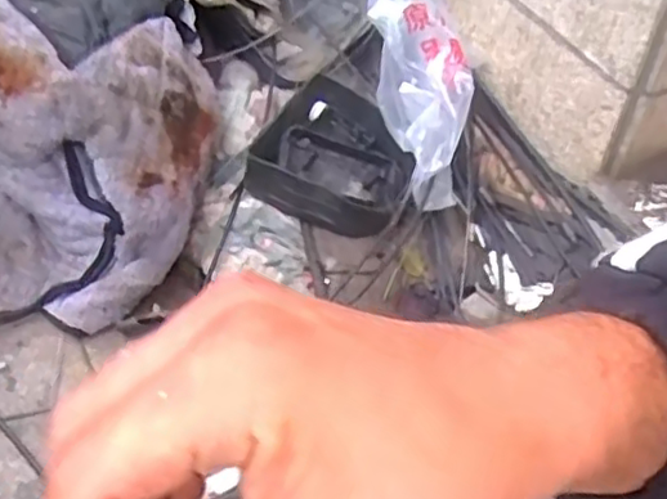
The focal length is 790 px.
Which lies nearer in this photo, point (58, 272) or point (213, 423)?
point (213, 423)

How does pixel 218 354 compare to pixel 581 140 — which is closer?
pixel 218 354

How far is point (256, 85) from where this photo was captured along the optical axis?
1.185 meters

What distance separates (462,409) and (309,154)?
881 millimetres

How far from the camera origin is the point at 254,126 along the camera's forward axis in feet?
3.656

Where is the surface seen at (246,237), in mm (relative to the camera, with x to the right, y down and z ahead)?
(-113, -16, 1036)

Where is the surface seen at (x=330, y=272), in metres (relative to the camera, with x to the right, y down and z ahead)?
(-0.004, 0.029, 1.018)

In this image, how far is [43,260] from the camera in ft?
3.340

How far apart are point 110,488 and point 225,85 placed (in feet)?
3.434

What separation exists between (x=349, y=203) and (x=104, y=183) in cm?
30.1

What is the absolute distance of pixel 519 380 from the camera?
0.212m

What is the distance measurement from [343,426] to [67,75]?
0.841m

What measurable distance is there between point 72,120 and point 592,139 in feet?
2.174

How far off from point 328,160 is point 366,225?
113mm

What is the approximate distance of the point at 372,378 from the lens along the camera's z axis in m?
0.187

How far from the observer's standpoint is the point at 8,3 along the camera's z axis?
95.8 cm

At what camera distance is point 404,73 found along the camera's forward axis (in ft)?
3.399

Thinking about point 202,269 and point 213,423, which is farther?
point 202,269

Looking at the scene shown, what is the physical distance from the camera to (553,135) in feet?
3.679

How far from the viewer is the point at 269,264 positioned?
1.003 meters

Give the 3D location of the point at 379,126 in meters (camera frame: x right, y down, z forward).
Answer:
(0.065, -0.175, 1.129)
